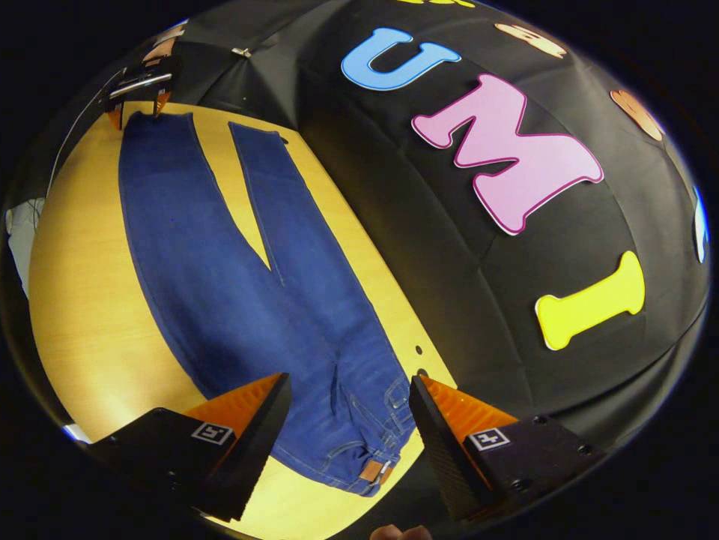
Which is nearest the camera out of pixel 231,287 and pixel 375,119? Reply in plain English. I'd say pixel 231,287.
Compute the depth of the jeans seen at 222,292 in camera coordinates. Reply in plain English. About 254 millimetres.
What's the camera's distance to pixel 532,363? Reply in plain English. Approximately 418 millimetres.
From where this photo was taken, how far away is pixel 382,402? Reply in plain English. Depth: 335 millimetres.
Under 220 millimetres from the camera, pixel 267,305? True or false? False
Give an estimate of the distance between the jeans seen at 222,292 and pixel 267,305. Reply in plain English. approx 65 millimetres
